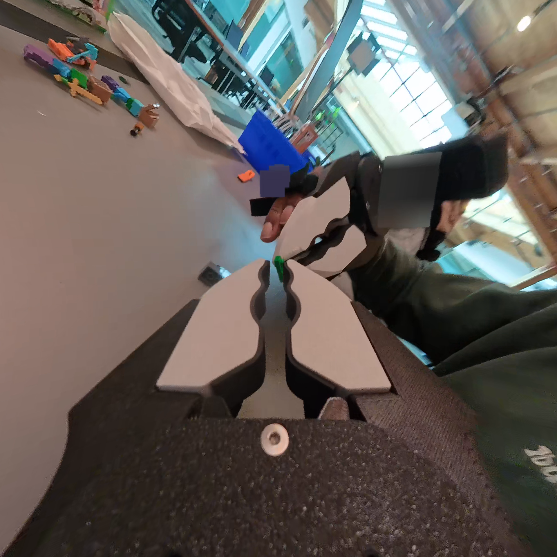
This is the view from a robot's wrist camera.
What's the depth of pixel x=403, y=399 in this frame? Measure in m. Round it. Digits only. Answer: 0.06
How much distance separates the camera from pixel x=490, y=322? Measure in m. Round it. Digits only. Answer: 0.32
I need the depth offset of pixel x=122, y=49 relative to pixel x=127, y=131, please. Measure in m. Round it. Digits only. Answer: 0.12
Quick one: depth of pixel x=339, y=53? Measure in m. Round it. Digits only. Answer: 0.98
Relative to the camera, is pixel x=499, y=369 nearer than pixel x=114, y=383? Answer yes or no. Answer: no
